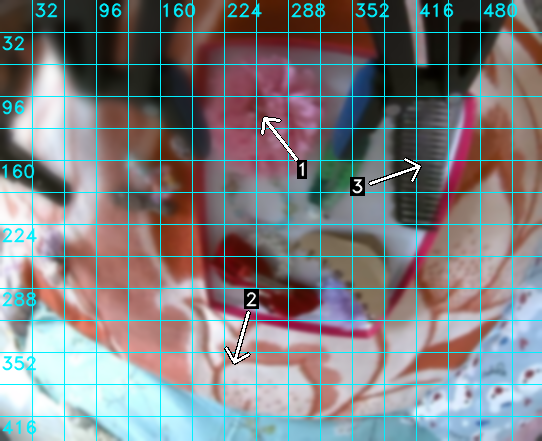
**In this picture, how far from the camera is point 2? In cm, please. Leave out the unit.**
36.5

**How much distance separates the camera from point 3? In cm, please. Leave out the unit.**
15.1

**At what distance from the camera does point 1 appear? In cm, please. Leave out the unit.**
13.9

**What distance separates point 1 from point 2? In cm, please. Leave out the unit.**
40.3

